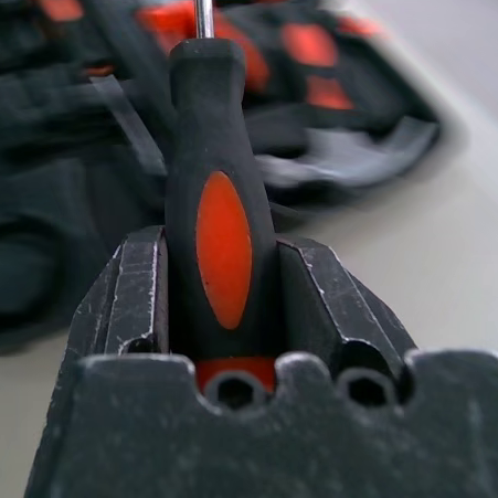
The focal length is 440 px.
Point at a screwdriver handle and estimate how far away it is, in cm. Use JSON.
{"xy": [220, 235], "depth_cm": 8.2}
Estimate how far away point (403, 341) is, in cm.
5.9
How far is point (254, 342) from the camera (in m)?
0.076
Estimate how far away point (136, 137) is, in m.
0.237
